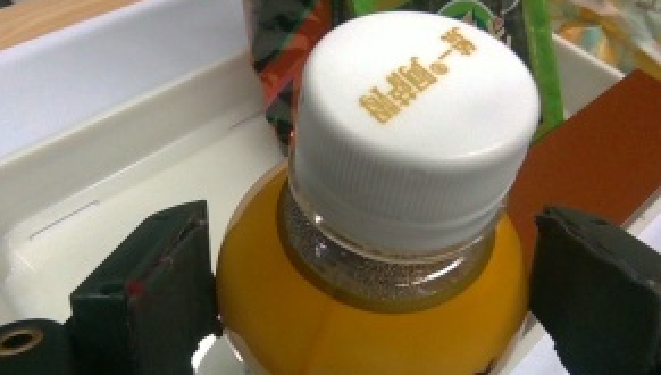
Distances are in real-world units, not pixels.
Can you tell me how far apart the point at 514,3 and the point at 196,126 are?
6.73 inches

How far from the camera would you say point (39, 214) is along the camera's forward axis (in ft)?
0.774

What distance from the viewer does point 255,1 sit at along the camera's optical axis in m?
0.219

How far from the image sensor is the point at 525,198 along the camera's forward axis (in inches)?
7.64

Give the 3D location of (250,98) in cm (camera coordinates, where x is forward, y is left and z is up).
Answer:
(28.6, 4.6, 5.0)

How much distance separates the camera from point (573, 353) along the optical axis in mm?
83

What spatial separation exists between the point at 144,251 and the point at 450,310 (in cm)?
4.9

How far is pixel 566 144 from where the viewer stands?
0.214 meters

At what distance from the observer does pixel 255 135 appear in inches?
11.09

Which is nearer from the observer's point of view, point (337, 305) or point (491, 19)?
point (337, 305)

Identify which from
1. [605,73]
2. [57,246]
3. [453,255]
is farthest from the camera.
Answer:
[605,73]

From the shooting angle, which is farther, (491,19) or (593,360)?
(491,19)

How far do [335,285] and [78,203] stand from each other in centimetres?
21.6

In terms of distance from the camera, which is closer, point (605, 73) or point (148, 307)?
point (148, 307)

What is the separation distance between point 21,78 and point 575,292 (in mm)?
327

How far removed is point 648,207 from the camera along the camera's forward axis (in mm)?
215

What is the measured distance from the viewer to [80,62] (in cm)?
31.2

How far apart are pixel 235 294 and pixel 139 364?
0.063 feet

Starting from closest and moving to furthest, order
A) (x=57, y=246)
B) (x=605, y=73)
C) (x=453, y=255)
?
1. (x=453, y=255)
2. (x=57, y=246)
3. (x=605, y=73)

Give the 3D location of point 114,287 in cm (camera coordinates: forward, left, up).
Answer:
(6.6, 3.0, -1.4)

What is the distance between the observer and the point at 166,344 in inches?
2.85

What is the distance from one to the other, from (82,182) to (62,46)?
0.125m

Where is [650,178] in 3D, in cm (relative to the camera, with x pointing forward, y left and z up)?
(20.5, -13.3, 0.4)
